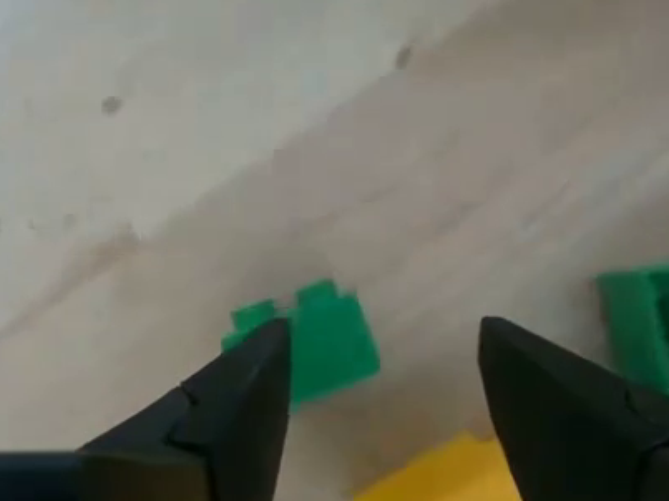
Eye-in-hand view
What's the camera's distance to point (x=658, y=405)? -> 6.8 cm
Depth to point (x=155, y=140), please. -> 15.5 cm
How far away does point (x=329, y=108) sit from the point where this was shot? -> 15.9 cm
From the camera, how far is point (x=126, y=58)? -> 15.6 cm
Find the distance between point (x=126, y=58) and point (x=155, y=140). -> 2.6 cm
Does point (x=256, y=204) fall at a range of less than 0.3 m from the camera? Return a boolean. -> true
